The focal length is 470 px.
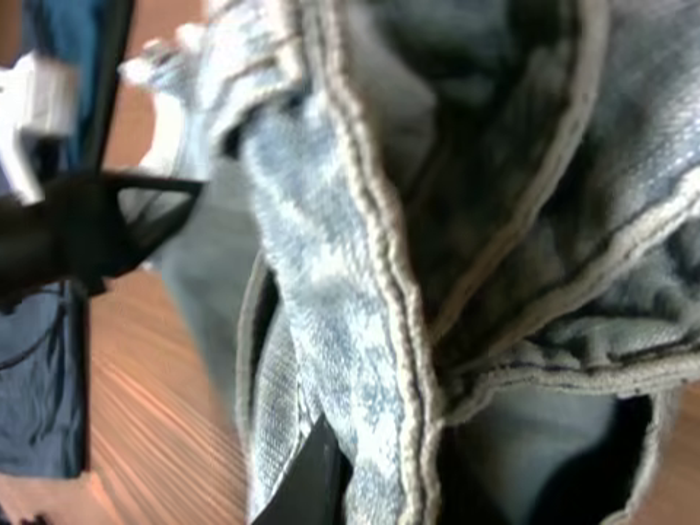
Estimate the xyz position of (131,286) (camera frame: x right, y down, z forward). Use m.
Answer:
(-0.189, 0.021, 0.430)

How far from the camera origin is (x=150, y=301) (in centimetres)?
40.8

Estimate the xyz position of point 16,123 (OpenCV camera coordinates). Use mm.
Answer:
(-173, -73, 260)

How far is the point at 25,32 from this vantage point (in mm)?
537

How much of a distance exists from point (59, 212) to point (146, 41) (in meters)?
0.229

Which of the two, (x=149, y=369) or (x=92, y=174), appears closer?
(x=92, y=174)

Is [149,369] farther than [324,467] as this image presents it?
Yes

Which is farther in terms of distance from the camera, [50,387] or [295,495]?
[50,387]

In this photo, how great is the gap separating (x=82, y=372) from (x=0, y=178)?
0.743 ft

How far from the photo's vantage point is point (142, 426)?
414 millimetres

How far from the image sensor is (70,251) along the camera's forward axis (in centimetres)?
27.9

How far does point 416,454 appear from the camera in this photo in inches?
2.72

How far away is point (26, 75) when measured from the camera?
0.258m

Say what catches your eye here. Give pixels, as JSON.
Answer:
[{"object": "shorts", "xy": [541, 219]}]

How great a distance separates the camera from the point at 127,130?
444 mm

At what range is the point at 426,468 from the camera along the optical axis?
0.066 m

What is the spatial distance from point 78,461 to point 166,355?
0.187 m

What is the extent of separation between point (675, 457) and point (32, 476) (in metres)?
0.580
